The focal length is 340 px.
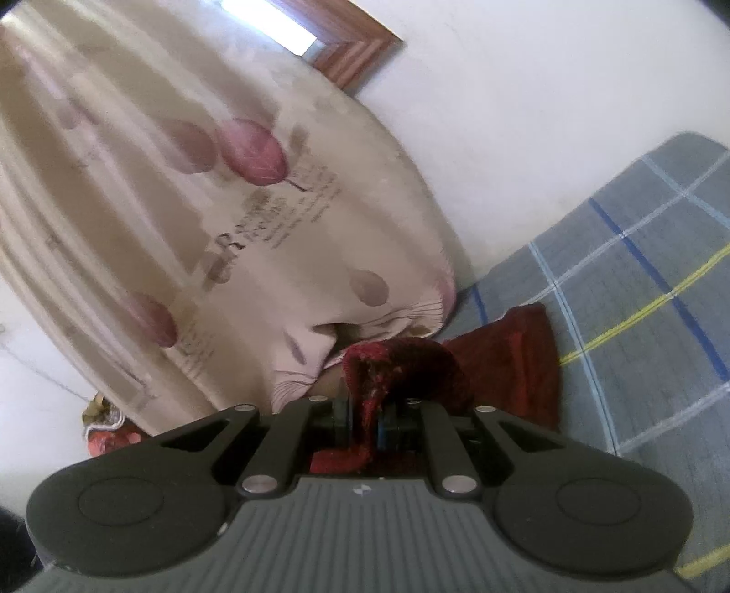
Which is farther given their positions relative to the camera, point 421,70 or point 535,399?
point 421,70

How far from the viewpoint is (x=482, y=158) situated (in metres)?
0.392

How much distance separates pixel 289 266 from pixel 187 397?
55.5cm

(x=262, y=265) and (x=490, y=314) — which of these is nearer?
(x=490, y=314)

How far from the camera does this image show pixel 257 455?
64 mm

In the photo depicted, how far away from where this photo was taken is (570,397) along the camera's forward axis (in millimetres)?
244

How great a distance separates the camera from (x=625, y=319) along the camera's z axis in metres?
0.239

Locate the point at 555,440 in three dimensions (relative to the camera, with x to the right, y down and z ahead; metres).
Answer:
(0.045, 0.032, 0.066)

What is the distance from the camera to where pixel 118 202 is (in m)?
0.537

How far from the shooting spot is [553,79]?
295 mm

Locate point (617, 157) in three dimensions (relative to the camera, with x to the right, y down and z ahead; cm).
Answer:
(34.0, -19.9, 32.3)

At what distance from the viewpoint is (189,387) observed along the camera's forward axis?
79.8cm

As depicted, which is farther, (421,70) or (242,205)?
(242,205)

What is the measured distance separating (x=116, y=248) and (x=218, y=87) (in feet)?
1.265

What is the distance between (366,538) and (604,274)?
0.358 metres

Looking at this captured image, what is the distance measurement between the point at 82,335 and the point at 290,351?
3.468ft

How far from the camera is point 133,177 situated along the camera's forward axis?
1.639 feet

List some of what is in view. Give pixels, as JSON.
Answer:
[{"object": "red garment", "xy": [506, 365]}]
